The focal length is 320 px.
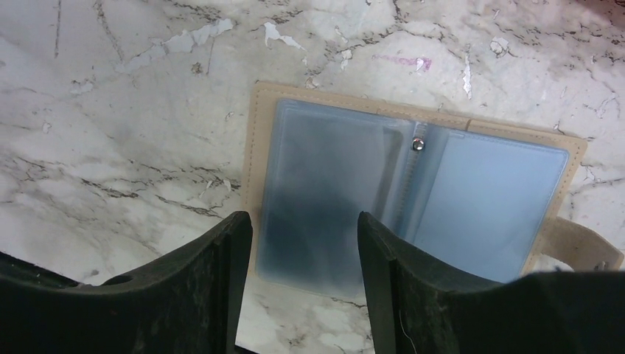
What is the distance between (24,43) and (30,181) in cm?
7.0

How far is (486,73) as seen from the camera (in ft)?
0.472

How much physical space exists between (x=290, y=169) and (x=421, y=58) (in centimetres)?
8.0

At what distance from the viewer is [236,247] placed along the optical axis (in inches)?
4.68

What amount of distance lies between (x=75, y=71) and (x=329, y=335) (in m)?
0.197

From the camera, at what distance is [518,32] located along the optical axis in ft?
0.453

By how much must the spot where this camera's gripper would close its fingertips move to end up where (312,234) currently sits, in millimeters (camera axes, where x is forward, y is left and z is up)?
(24, -4, -11)

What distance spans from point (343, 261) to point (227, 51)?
12.2cm

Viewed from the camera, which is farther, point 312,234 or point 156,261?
point 312,234

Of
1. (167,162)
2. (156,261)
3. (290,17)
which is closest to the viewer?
(156,261)

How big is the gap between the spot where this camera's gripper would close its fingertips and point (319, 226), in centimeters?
2.4

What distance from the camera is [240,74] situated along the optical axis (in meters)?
0.148

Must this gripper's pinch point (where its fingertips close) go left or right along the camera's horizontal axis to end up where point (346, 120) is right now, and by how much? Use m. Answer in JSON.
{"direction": "right", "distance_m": 0.020}

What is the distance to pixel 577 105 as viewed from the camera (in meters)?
0.147

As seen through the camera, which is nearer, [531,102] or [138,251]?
[531,102]

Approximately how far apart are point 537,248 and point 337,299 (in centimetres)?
11.2

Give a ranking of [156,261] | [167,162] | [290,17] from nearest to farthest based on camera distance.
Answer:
[156,261], [290,17], [167,162]

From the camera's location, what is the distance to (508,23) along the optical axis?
0.450ft

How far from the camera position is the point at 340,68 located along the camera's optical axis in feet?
0.478

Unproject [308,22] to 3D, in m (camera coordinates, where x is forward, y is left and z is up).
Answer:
(0.140, 0.003, 0.069)

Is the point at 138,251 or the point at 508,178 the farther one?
the point at 138,251

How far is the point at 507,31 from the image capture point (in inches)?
5.43

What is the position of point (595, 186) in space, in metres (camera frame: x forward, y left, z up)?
(0.159, -0.142, -0.004)

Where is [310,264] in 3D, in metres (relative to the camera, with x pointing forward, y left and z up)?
(0.179, 0.002, -0.048)

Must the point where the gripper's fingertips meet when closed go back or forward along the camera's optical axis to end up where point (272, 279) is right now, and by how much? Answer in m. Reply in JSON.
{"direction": "forward", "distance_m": 0.034}

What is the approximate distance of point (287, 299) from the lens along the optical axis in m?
0.188

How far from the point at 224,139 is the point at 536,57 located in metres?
0.149
